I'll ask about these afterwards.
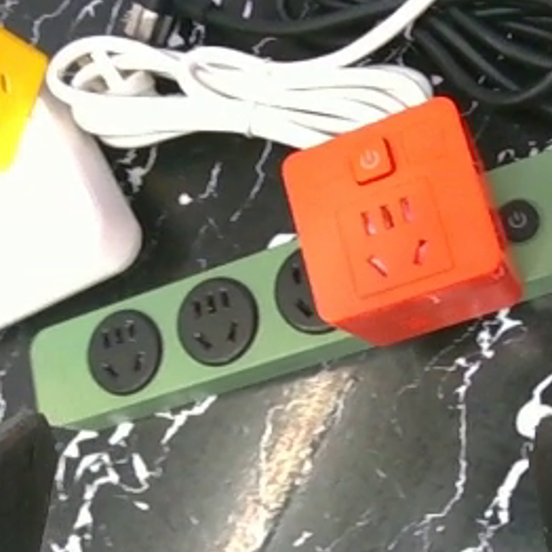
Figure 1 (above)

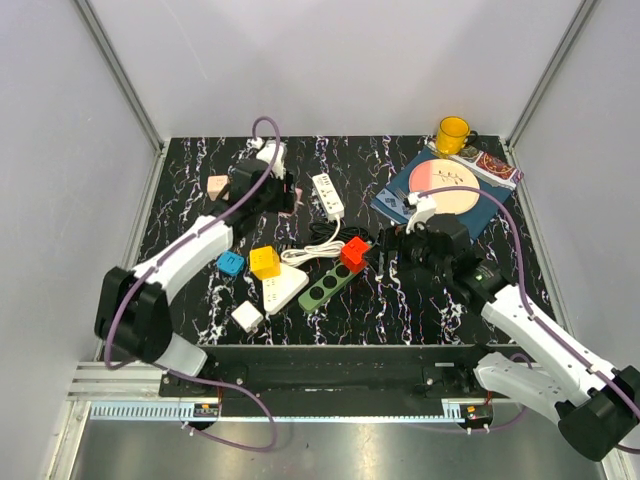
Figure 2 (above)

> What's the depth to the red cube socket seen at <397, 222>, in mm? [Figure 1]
254 millimetres.
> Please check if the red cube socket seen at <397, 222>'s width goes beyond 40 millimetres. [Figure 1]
yes
